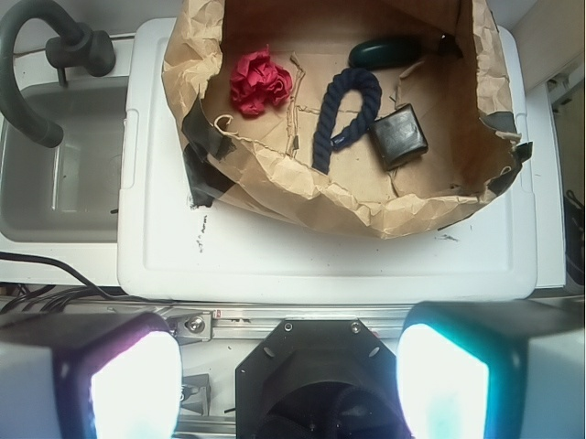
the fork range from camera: Can't see any fork
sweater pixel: Not in this picture
